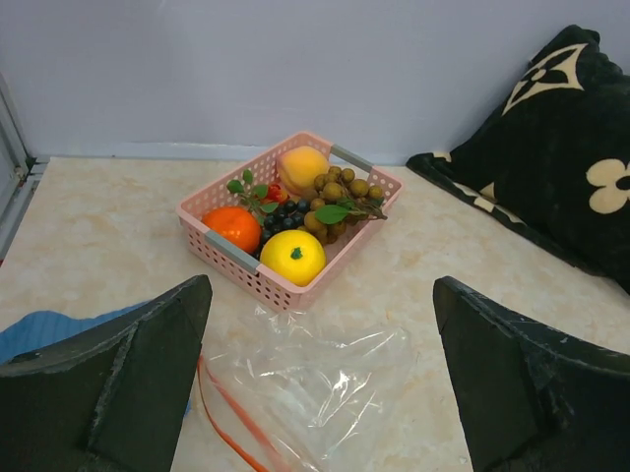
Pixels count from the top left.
The point at <305, 349> is at a depth of 468 mm.
The z-distance from the camera to the point at <573, 347> is 80 mm.
The vector from the point at <527, 275> to the point at <573, 347> has a length of 624 mm.
The 3D distance between the point at <562, 317> and the point at <416, 318> comes to 242 mm.
Along the camera's viewing axis, the point at <245, 264> is 442 mm out.
In this image, the point at <527, 275> is behind the point at <416, 318> by roughly 100 mm.
Measured from the camera, the point at <302, 184> is 602 mm away.
Straight-line distance, the point at <302, 184> to the point at <245, 264>: 204 mm.
